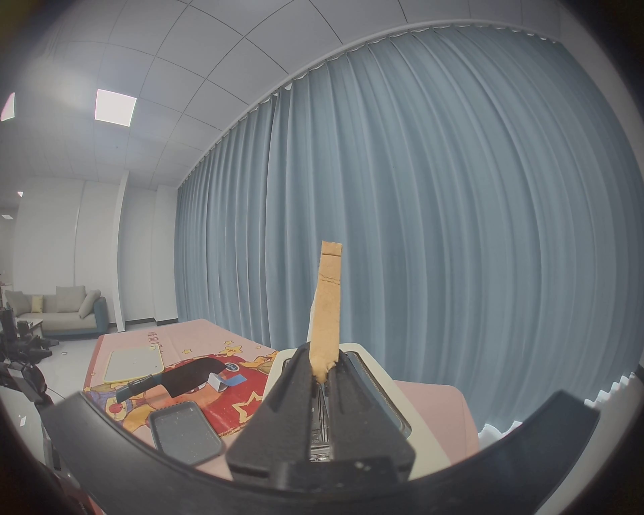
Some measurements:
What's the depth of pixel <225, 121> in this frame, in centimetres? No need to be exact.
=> 166 cm
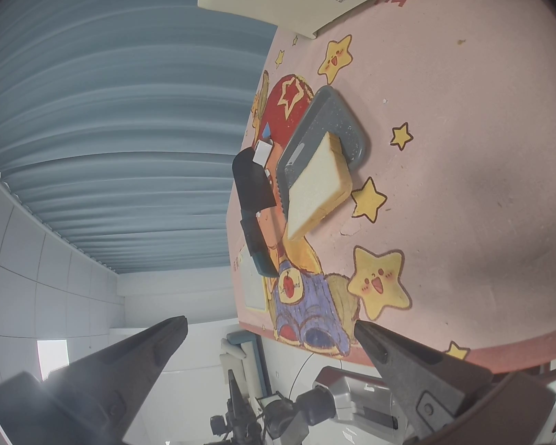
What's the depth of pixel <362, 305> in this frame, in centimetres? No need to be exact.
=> 14 cm
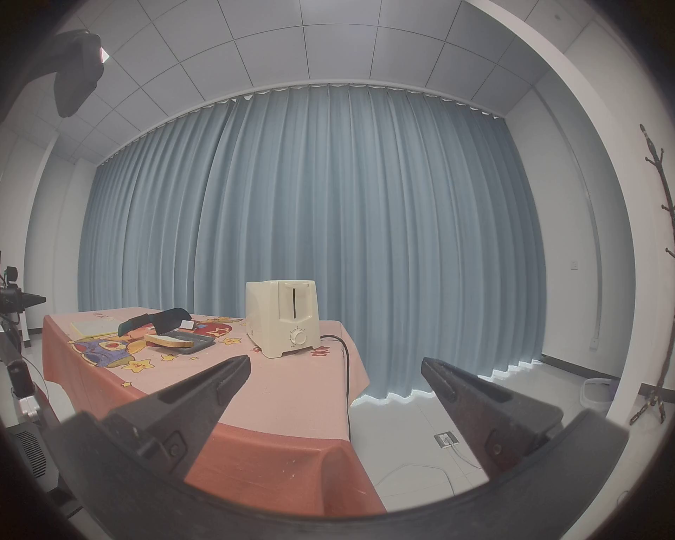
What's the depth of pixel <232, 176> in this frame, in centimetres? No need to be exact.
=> 126 cm
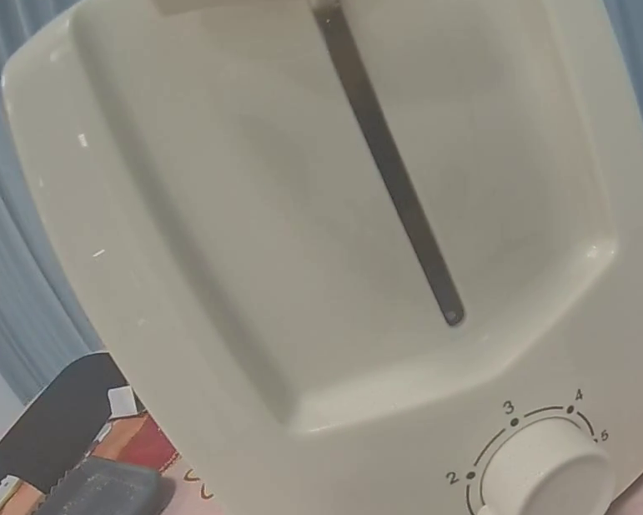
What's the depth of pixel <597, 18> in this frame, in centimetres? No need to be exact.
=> 7 cm
